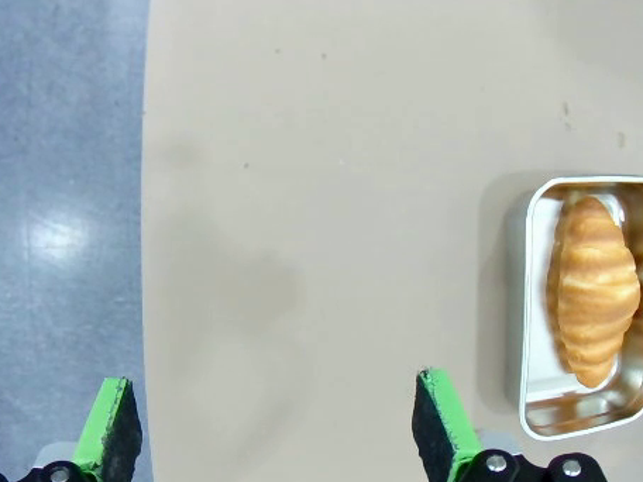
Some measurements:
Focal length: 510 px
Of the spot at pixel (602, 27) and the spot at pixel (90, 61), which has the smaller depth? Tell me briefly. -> Closer: the spot at pixel (602, 27)
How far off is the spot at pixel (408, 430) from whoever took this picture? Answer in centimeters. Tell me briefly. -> Depth: 37.8 centimetres.
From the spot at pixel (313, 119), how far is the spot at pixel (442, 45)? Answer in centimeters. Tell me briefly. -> Approximately 11.1 centimetres.
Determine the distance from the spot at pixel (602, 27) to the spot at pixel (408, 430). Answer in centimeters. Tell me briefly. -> Roughly 36.7 centimetres.
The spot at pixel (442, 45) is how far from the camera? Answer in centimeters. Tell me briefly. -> Somewhere near 35.3 centimetres.
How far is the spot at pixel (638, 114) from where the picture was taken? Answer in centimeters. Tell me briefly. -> It's about 36.6 centimetres away.
